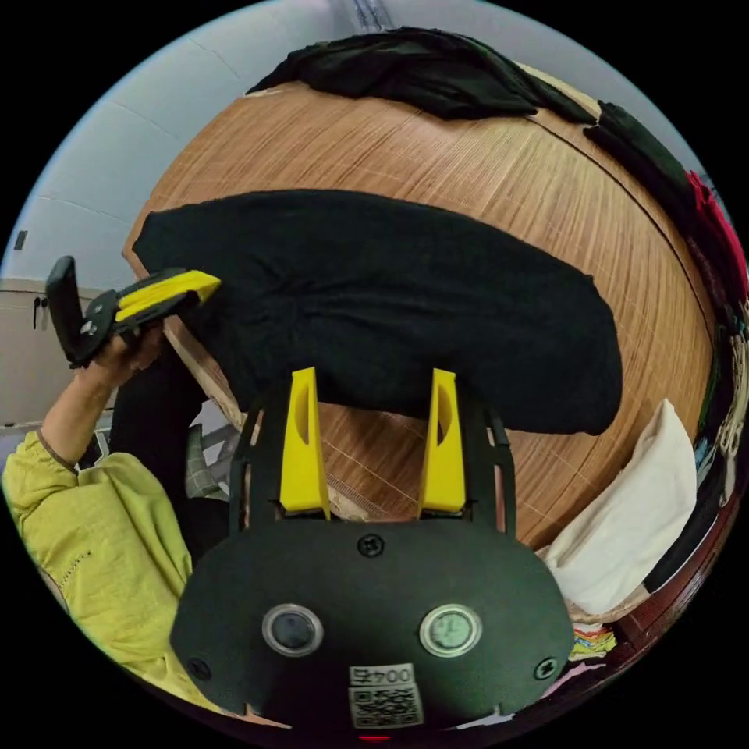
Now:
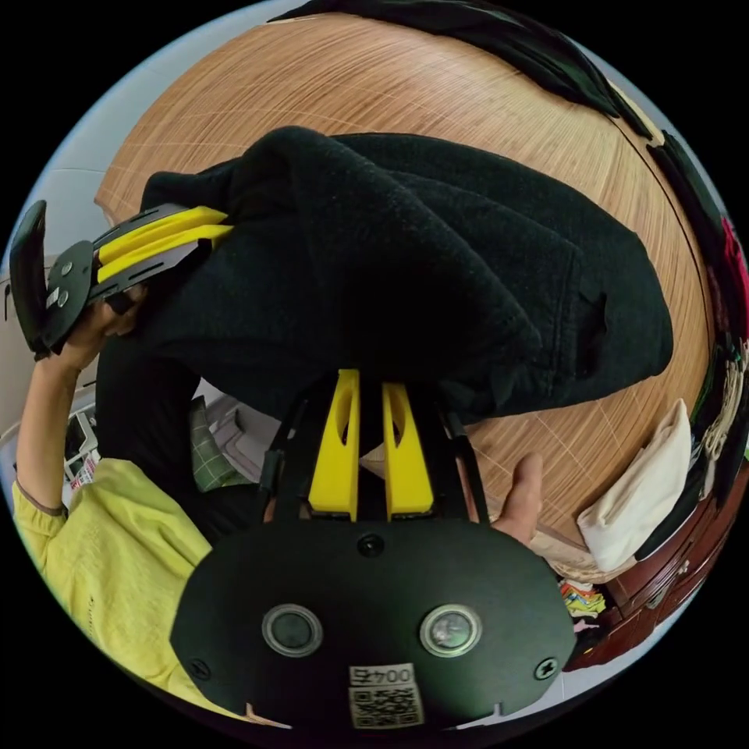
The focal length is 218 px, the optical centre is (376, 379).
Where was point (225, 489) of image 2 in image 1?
[208, 500]
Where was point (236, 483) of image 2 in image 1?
[217, 497]
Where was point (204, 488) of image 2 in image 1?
[190, 495]
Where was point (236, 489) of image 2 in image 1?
[213, 500]
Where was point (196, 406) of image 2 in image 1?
[194, 430]
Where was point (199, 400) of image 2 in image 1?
[197, 427]
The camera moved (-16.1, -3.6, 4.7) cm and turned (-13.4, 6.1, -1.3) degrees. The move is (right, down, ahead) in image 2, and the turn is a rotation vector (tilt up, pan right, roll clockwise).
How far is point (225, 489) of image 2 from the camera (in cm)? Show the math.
In image 1: (208, 500)
Lens distortion: too large to triangulate
Depth ≈ 35.4 cm
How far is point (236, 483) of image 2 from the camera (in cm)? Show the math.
In image 1: (217, 497)
Lens distortion: too large to triangulate
Depth ≈ 39.5 cm
